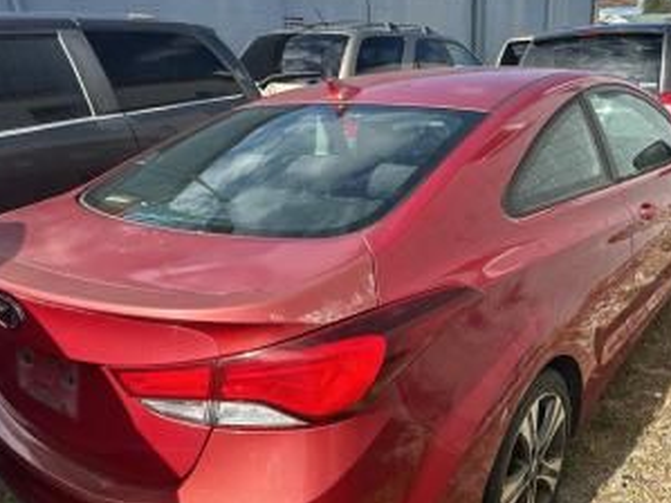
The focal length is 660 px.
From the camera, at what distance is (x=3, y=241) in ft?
6.60

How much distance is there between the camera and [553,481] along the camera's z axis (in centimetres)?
221

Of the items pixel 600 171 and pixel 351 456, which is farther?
pixel 600 171

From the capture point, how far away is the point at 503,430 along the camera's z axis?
178 centimetres

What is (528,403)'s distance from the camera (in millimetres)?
1944

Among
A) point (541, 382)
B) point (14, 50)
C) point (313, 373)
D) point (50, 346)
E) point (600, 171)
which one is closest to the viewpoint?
point (313, 373)

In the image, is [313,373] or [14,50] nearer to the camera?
[313,373]

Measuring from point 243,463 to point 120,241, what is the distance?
75 centimetres

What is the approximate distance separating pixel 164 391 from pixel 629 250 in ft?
6.49

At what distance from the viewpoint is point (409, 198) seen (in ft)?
5.90

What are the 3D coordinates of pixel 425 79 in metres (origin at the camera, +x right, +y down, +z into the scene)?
(0.37, -0.67, 2.64)

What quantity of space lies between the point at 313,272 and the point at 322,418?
33cm

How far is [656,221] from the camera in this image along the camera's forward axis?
2.94 m

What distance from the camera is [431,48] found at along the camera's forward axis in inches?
352

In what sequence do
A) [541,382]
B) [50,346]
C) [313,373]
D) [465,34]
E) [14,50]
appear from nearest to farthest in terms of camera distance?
1. [313,373]
2. [50,346]
3. [541,382]
4. [14,50]
5. [465,34]

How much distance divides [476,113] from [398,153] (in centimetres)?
33

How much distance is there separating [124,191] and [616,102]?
7.17ft

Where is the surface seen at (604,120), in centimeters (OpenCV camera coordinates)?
(119, -58, 281)

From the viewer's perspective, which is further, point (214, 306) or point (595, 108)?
point (595, 108)

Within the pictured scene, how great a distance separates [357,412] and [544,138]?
1345mm

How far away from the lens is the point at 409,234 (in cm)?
169

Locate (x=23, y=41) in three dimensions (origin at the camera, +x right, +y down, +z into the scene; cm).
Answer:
(-176, -119, 436)

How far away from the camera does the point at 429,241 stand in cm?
172
